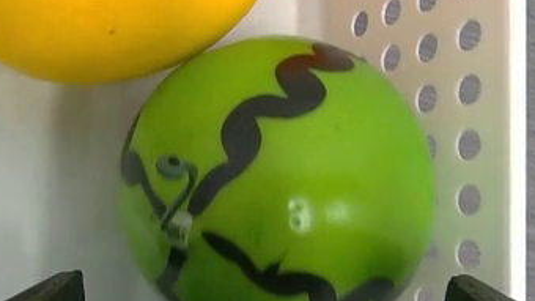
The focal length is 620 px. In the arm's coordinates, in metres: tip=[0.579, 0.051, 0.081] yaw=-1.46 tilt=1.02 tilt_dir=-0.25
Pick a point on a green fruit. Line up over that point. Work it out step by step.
Green fruit: at (276, 197)
Spot straight below the gripper: (260, 286)
Offset right in the picture ~ -0.006 m (measured parallel to the ground, though from here the point appears right of the landing spot)
Offset up in the picture ~ 0.020 m
Picture right, in the arm's axes = (cos(yaw), sin(yaw)) = (cos(-1.46), sin(-1.46)) = (0.111, -0.994)
Picture up, in the arm's axes = (-sin(yaw), cos(yaw)) = (0.994, 0.111)
Move = offset right * picture right + offset up * picture up = -0.006 * (0.111, -0.994) + 0.020 * (0.994, 0.111) = (0.019, 0.008) m
Target = tip + move = (0.579, 0.051) + (0.019, 0.008) = (0.598, 0.059) m
Length of the move = sqrt(0.019**2 + 0.008**2) = 0.021 m
Already lined up (within 0.02 m)? 0.021 >= 0.02, so no
